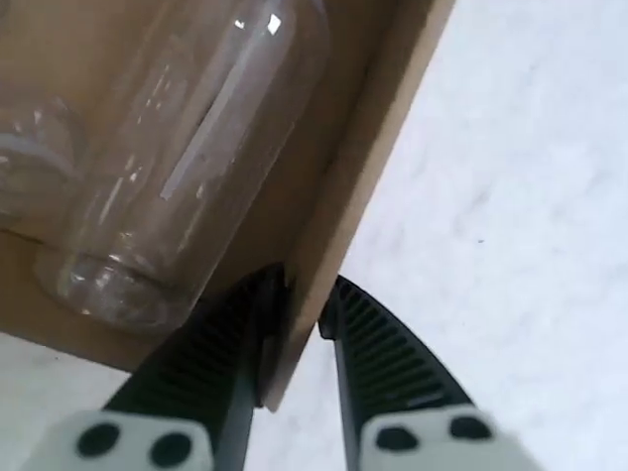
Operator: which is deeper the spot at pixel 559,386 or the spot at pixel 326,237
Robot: spot at pixel 559,386
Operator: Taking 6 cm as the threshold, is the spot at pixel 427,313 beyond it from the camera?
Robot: yes
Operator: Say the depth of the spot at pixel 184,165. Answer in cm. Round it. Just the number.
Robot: 14
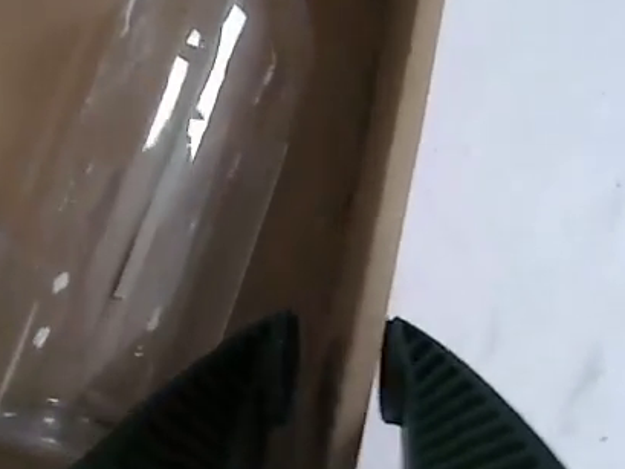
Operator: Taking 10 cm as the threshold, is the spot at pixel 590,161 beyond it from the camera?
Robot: yes
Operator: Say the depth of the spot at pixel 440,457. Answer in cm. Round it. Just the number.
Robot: 9
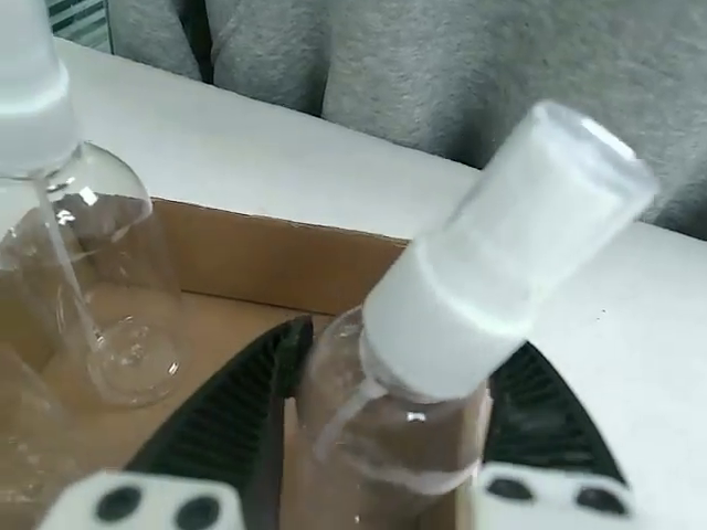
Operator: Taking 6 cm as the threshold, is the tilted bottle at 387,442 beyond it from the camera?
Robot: yes
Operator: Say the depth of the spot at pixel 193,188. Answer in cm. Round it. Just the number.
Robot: 32
